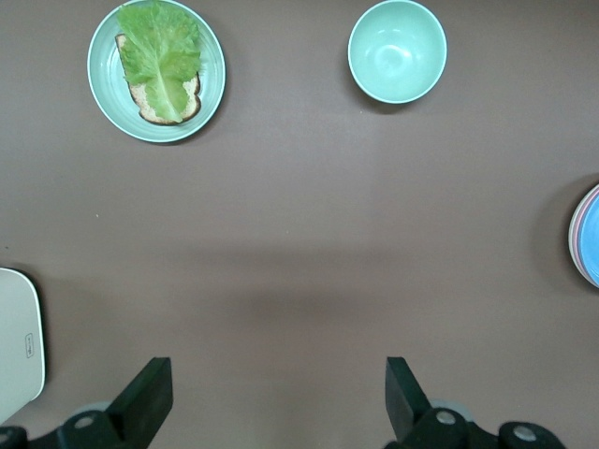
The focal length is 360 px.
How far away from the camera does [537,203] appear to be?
57.1 cm

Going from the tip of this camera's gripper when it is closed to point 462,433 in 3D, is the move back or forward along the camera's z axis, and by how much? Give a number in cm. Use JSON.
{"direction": "back", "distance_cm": 6.7}

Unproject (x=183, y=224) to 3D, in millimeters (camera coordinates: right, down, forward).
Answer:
(-189, -6, 577)

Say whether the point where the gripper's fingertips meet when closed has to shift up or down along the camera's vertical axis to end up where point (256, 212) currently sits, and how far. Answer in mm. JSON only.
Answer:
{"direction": "up", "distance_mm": 87}

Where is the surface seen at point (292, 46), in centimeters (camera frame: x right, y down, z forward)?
(-1.5, -27.3, 53.9)

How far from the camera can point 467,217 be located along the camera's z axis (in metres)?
0.575

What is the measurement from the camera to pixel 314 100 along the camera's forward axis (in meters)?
0.550

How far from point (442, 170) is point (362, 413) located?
430mm

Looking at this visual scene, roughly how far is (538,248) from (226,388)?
56.6 centimetres

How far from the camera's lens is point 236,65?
543 mm

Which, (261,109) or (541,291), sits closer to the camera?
(261,109)

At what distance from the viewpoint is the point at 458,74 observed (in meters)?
0.545

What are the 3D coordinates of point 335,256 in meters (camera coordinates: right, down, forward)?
(0.053, 0.045, 0.583)

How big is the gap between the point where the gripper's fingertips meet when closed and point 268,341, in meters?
0.461

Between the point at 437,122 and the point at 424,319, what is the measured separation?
317 millimetres

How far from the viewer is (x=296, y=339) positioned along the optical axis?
603 millimetres

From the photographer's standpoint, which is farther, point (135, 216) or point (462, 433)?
point (135, 216)

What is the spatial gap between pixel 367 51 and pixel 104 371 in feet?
2.199

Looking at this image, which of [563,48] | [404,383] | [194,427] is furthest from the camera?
[194,427]

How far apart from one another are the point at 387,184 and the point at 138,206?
1.300 feet

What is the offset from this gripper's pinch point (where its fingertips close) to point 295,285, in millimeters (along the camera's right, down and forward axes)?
(-1, 31, 426)

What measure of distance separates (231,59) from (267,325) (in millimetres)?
422

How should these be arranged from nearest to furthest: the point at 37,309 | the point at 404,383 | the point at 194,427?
the point at 404,383, the point at 37,309, the point at 194,427

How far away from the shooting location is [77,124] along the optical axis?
0.556m

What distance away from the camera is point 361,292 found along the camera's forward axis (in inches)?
23.28

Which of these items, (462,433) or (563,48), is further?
(563,48)

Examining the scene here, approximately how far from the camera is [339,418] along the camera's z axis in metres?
0.623
